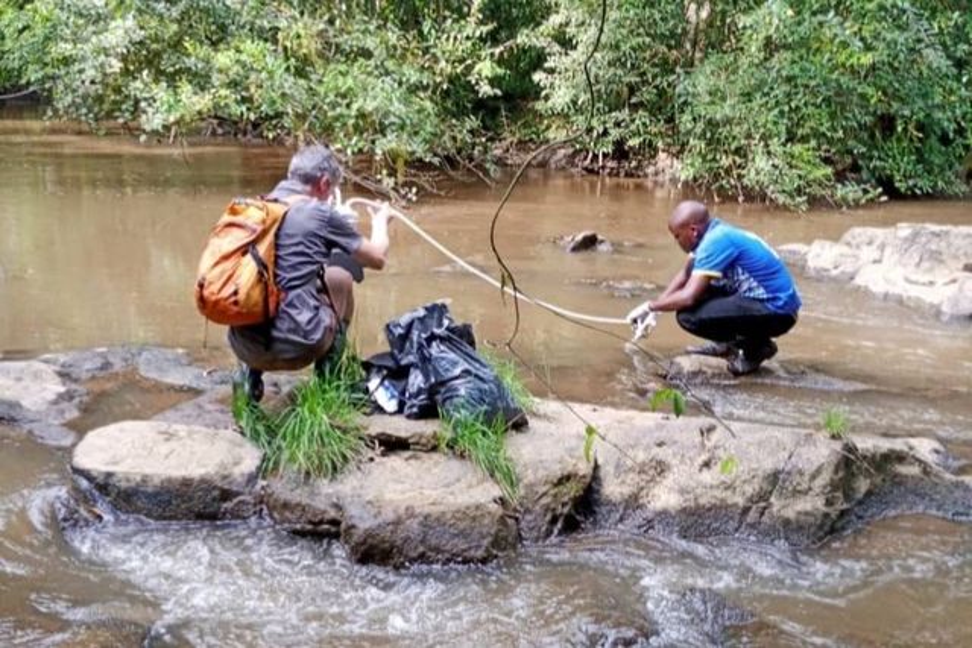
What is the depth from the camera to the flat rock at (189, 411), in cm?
448.0
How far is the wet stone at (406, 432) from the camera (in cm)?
394.5
